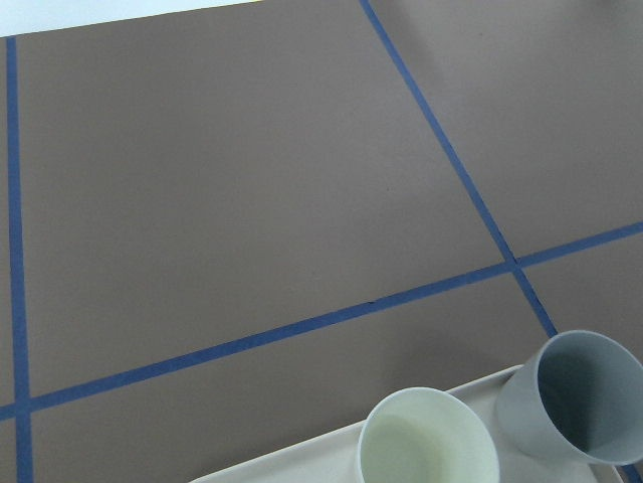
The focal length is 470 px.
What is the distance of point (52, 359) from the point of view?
0.343 metres

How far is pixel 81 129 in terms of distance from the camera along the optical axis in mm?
446

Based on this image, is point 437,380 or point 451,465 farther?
point 437,380

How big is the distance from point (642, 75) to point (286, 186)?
44.9 centimetres

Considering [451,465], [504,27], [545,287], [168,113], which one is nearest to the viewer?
[451,465]

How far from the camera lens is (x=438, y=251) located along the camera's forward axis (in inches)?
16.24

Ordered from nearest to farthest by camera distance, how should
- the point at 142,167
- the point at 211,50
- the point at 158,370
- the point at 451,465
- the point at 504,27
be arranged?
the point at 451,465, the point at 158,370, the point at 142,167, the point at 211,50, the point at 504,27

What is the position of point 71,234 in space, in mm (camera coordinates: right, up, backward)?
(-211, 8, -393)

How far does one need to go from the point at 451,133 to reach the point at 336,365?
27.0cm

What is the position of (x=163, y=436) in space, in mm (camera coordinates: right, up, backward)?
(-110, -133, -324)

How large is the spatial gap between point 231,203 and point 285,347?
5.54 inches

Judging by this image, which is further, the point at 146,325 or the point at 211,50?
the point at 211,50

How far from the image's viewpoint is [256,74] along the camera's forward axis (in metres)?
0.498

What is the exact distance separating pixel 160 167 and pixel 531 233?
347mm

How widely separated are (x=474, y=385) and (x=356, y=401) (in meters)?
0.090

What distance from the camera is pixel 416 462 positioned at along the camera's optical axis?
1.075 feet

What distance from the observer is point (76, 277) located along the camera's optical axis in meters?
0.375

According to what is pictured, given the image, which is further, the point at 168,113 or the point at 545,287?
the point at 168,113

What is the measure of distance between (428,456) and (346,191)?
0.231 m

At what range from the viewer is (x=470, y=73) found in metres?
0.524

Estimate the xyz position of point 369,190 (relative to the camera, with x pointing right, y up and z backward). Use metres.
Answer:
(0.044, 0.050, -0.438)

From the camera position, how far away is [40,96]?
462 mm

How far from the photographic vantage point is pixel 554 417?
0.351m
